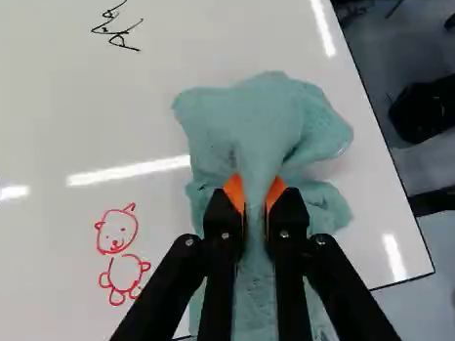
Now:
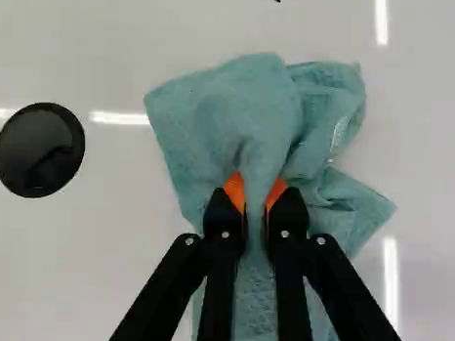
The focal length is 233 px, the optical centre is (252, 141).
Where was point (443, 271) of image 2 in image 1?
hidden
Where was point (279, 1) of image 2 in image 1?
[139, 50]
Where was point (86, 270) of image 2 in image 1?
[6, 287]
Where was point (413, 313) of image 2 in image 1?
hidden
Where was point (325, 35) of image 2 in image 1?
[175, 67]
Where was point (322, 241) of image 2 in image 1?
on the gripper
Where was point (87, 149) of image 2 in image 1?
[0, 192]
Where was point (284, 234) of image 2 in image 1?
moved
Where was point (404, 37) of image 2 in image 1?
[233, 57]
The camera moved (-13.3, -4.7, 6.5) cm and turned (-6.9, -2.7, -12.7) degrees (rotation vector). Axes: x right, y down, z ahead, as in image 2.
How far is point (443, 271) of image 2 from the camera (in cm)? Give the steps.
In image 1: hidden, so can't triangulate
Depth by eye ≈ 19.8 cm
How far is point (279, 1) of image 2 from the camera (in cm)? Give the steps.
In image 1: (139, 50)
Lens distortion: small
Corrected for the turn = (139, 50) rotated by (6.9, 2.7, 12.7) degrees = (172, -5)
Shift in x = 172 - 279 = -107 px
Pixels from centre = 172 - 252 = -80 px
Depth = (focal length · move right - pixels from centre · move ahead) / shift = (233 · (-13.3) - (-80) · 6.5) / (-107) = (-3098.9 - (-520)) / (-107) = -2578.9 / (-107) = 24.1 cm
